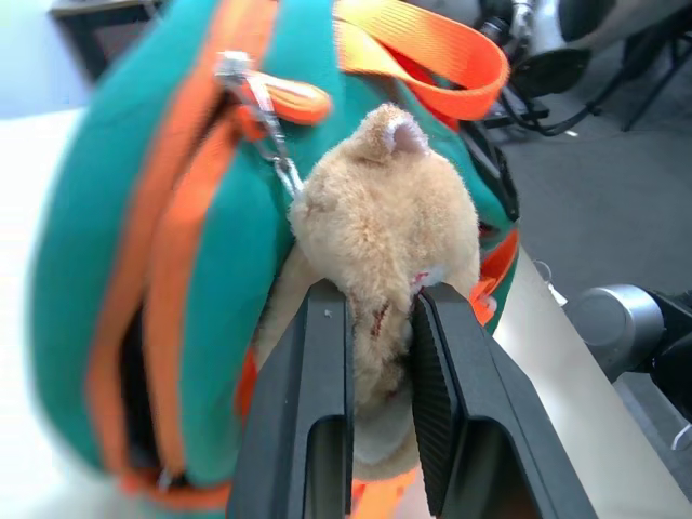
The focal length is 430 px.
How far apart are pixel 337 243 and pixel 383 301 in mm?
14

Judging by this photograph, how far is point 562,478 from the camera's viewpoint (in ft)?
0.18

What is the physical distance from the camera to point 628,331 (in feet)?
1.29

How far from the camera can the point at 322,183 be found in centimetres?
8.5

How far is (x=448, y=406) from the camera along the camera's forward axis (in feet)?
0.21

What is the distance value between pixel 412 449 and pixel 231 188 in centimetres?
6.9

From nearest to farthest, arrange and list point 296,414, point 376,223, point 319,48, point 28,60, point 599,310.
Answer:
point 296,414, point 376,223, point 319,48, point 599,310, point 28,60

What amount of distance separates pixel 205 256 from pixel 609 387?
1.100 ft

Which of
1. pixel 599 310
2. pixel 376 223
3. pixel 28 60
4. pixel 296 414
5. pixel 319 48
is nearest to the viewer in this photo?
pixel 296 414

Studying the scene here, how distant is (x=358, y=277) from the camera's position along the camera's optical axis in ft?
0.26

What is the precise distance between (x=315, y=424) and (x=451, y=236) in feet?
0.17

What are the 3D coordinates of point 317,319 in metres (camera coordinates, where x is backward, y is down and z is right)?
(-0.072, 0.010, -0.005)

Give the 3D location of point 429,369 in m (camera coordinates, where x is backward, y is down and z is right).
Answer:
(-0.073, 0.019, 0.014)

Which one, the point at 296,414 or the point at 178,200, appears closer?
the point at 296,414

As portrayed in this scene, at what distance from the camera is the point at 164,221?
89mm

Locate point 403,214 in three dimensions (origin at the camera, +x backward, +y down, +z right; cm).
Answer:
(-8.8, -1.0, 1.2)

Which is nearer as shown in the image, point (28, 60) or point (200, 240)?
point (200, 240)

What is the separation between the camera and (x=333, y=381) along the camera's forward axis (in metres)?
0.06

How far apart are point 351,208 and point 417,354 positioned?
3.0 centimetres

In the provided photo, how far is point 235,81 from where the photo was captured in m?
0.10

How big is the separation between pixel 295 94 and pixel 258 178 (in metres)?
0.02

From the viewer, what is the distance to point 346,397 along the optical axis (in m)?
0.06
